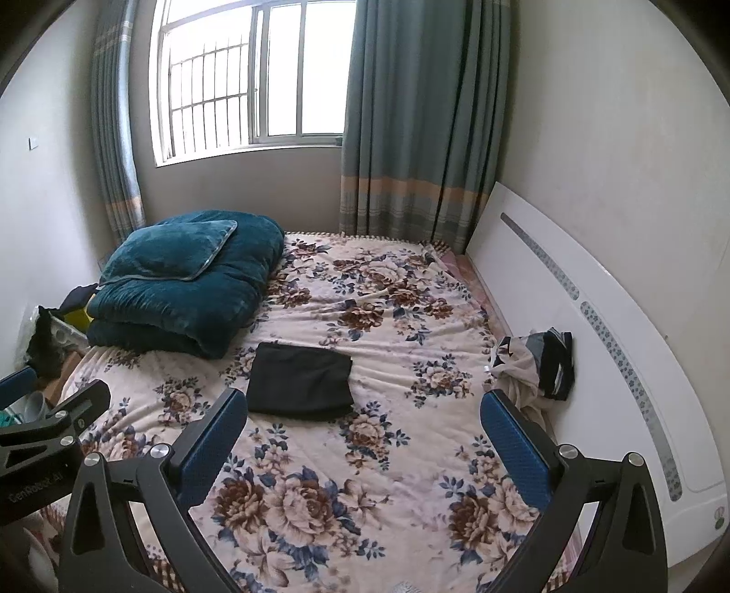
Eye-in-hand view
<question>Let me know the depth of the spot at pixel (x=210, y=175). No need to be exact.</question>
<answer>around 59 in</answer>
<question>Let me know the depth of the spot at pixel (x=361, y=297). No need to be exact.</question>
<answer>around 45 in</answer>
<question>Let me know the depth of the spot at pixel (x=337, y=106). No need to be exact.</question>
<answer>around 55 in</answer>
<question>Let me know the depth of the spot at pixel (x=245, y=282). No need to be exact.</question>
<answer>around 38 in</answer>
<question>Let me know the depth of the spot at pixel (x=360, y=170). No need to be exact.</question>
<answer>around 57 in</answer>
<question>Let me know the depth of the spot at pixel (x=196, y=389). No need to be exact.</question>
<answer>around 30 in</answer>
